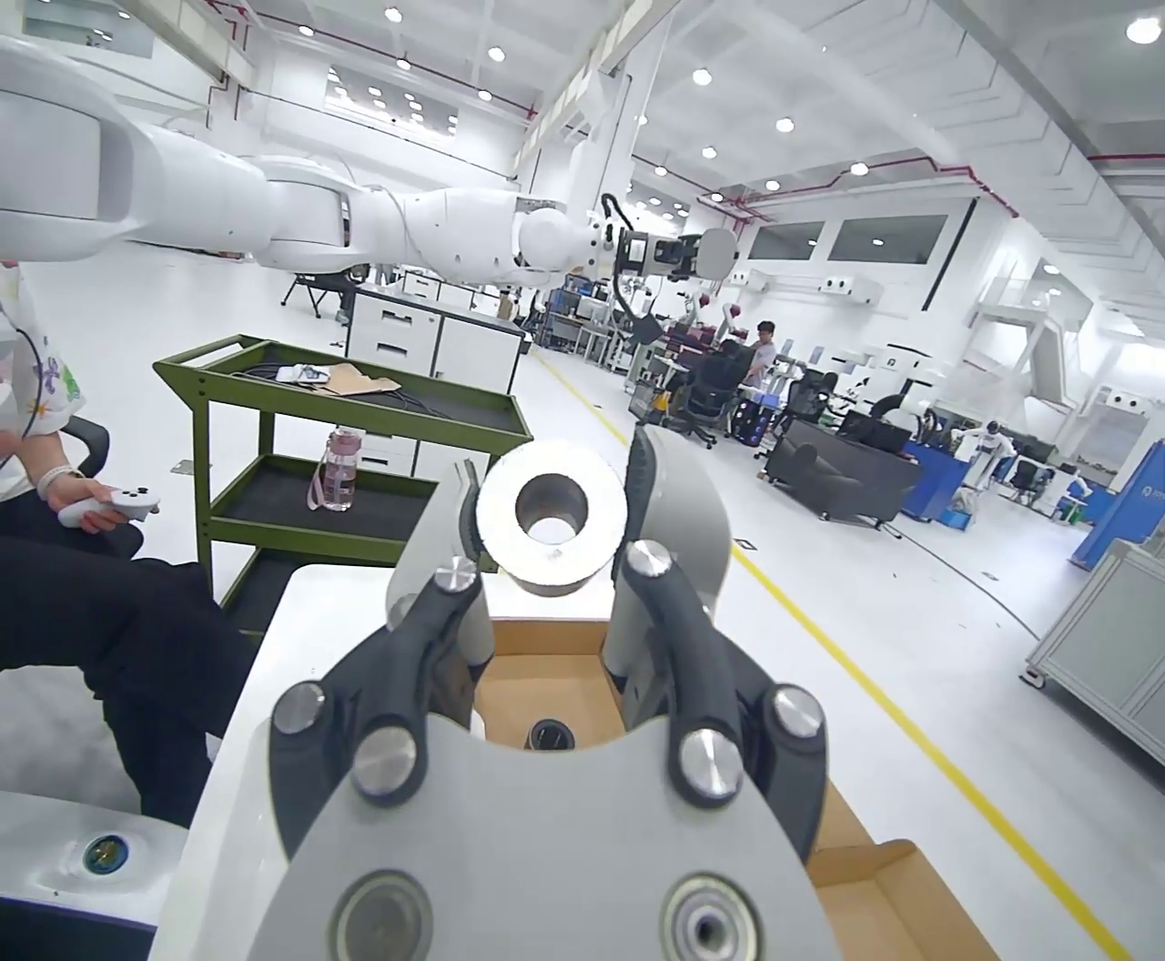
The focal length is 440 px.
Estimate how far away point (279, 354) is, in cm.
104.6
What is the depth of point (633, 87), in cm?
378.2
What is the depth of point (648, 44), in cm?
358.9
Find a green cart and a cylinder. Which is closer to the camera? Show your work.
Green cart: pixel (203, 473), depth ≈ 83.4 cm
Cylinder: pixel (548, 733), depth ≈ 45.6 cm
Compare the depths: 45.6 < 83.4
Answer: cylinder
